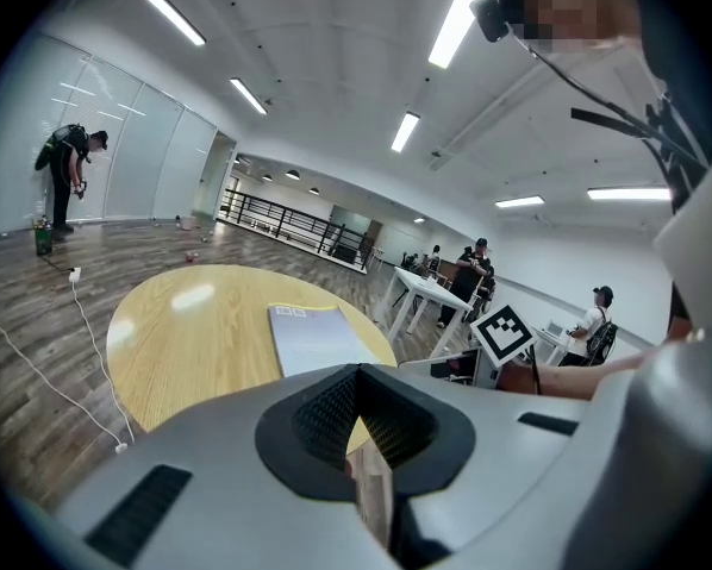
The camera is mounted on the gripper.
Q: Along the viewing direction, how far away is the point at column 429, row 161? Reply in plain English.
A: In camera coordinates, the point at column 429, row 161 has a depth of 3.94 m.
Q: Depth to the point at column 203, row 175, please. Reply in plain English.
A: The camera's distance to the point at column 203, row 175 comes out to 3.57 m.
Q: What depth would a depth sensor at the camera report for the point at column 514, row 217? Reply in plain English.
A: Looking through the camera, the point at column 514, row 217 is about 3.98 m away.
Q: Would you say the point at column 216, row 189 lies more than 2 m from where the camera is? (yes/no)
A: yes
Q: How far away from the viewer does the point at column 485, row 169 sit? Reply in plain English.
A: The range from the camera to the point at column 485, row 169 is 3.13 m.
Q: Let me know the depth of the point at column 411, row 238. Reply in plain English.
A: From the lens, the point at column 411, row 238 is about 5.47 m away.
Q: Camera-to-point at column 355, row 192 range? Reply in plain English.
A: The camera is separated from the point at column 355, row 192 by 5.08 m.
